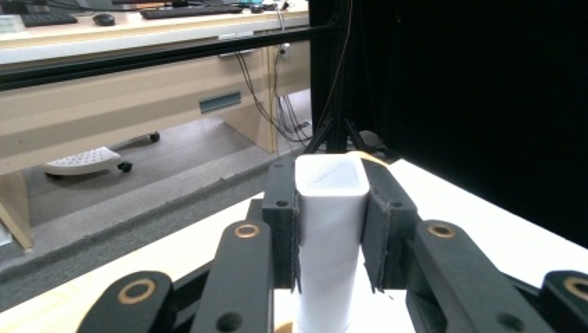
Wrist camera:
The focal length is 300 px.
Question: Depth order question: does the spot at pixel 135,189 come after the small white block near 332,229 going away from the camera? Reply YES or NO.
Answer: YES.

Question: Guess how far the spot at pixel 58,221 is from the lens.
Answer: Its depth is about 1.30 m.

Question: What's the depth of the spot at pixel 111,113 in this frame?
Answer: 1.16 m.

Question: Could you estimate how far the spot at pixel 88,243 is from the camera?
Answer: The depth is 1.20 m.

Question: Depth estimate for the spot at pixel 397,78, please.
Answer: The spot at pixel 397,78 sits about 1.35 m away.

